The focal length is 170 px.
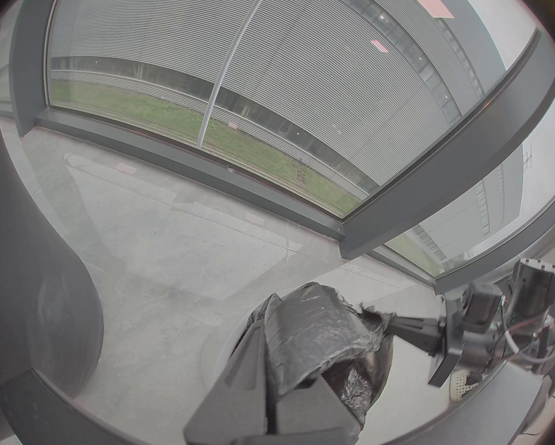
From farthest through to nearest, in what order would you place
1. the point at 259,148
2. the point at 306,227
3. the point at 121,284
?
the point at 306,227 → the point at 259,148 → the point at 121,284

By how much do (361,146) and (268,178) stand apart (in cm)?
32.6

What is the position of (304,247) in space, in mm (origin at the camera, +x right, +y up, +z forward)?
(97, -88, 600)

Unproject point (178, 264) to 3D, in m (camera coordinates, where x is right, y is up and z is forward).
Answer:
(-0.228, -0.094, 0.353)

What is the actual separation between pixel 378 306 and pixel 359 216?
0.417m

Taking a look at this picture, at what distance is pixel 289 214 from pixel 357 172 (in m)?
0.282

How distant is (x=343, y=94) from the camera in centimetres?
37.8

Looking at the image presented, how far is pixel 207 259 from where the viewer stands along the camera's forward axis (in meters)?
0.398

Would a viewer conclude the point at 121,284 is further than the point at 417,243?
No

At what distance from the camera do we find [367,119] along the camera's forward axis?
1.386 ft

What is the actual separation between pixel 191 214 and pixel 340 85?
0.521m

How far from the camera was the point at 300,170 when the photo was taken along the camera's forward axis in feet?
1.878

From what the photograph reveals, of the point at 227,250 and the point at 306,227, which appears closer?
the point at 227,250

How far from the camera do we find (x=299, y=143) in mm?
500

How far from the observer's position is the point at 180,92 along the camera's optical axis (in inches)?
14.48

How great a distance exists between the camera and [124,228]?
1.045ft

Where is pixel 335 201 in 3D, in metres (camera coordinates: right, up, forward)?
(0.230, 0.084, 0.671)

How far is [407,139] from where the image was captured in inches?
17.51

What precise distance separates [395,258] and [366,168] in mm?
652

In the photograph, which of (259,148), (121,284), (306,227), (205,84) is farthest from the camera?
(306,227)

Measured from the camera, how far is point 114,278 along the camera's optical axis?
25.6 cm

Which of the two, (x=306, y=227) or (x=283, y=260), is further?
(x=306, y=227)

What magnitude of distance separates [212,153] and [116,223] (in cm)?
35.5
